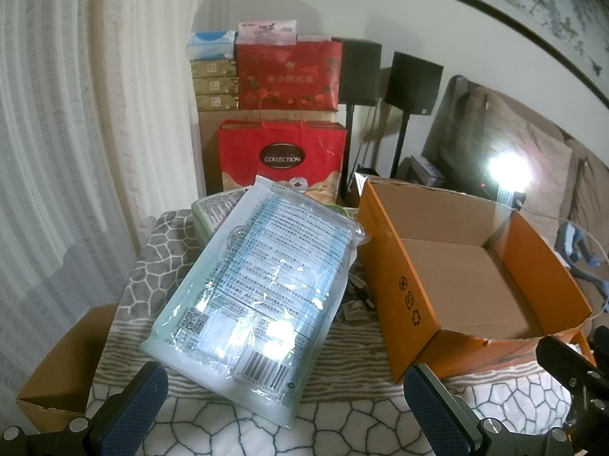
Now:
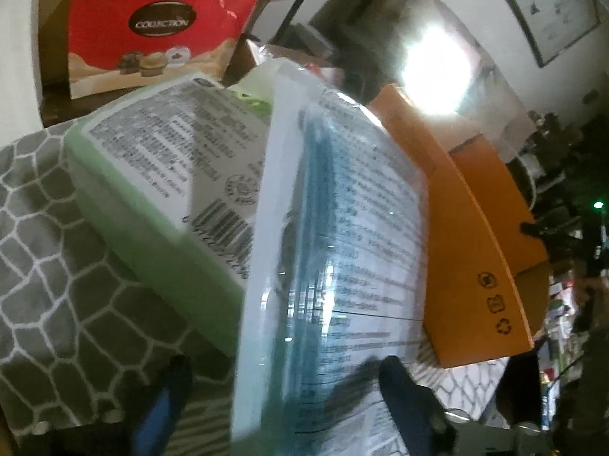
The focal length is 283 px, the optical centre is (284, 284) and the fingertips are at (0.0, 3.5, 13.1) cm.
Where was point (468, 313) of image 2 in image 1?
[399, 317]
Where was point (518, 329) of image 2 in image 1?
[424, 317]
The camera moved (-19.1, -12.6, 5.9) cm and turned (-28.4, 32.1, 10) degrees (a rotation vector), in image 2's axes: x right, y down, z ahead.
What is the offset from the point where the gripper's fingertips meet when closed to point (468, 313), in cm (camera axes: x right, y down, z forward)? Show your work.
Match in image 1: (399, 317)
Lens distortion: too large to triangulate
Depth ≈ 19.1 cm
Right of the camera ≈ 14.7 cm
Down from the camera ≈ 2.3 cm
From the fingertips = (right, down, depth) - fingertips = (14.7, 2.3, 19.1) - (0.0, 3.5, 13.1) = (14.7, -1.2, 6.0) cm
If I closed now, would that point be between the fingertips? no
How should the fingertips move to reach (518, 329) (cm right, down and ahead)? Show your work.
Match in image 1: (424, 317)
Lens distortion: too large to triangulate
Depth ≈ 15.5 cm
Right of the camera ≈ 17.4 cm
Down from the camera ≈ 3.4 cm
From the fingertips = (right, down, depth) - fingertips = (17.4, 3.4, 15.5) - (0.0, 3.5, 13.1) = (17.4, -0.1, 2.4) cm
If I closed now, would that point be between the fingertips? no
